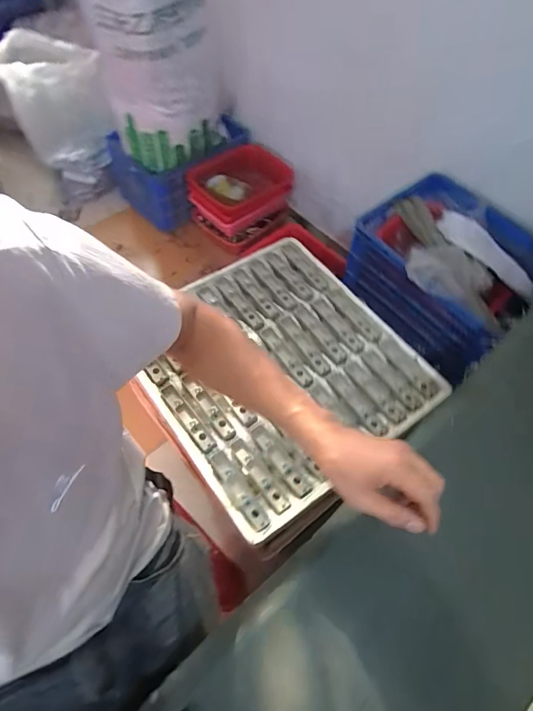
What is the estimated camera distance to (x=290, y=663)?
40.7 centimetres

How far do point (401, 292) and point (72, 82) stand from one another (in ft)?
4.36

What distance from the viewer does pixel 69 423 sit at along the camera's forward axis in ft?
0.98

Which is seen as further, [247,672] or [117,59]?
[117,59]

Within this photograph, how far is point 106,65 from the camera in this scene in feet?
4.95

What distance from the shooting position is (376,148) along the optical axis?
164.2cm

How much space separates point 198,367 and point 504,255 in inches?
41.89

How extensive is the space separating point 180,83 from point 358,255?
0.84m

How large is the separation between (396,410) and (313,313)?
0.925ft

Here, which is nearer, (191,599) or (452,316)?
(191,599)

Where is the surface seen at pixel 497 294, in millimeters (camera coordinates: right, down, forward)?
(616, -160, 1110)

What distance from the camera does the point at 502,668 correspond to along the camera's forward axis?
42.2 cm

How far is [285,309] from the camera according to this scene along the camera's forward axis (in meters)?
0.95

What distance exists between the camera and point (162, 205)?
5.774 ft

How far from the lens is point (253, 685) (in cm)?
40.1

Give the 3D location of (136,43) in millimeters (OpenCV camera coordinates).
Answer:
(-362, -874, 1259)

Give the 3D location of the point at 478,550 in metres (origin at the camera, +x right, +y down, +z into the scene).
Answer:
(0.261, 0.240, 0.491)

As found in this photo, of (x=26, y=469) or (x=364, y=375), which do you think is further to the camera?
(x=364, y=375)

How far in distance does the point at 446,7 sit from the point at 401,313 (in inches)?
27.61

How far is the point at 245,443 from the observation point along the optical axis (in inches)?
30.27

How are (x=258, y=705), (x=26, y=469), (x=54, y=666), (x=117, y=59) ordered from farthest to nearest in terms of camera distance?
(x=117, y=59), (x=54, y=666), (x=258, y=705), (x=26, y=469)

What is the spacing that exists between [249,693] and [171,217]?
5.559 ft

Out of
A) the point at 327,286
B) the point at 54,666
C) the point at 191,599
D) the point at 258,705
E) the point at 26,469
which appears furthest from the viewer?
the point at 327,286
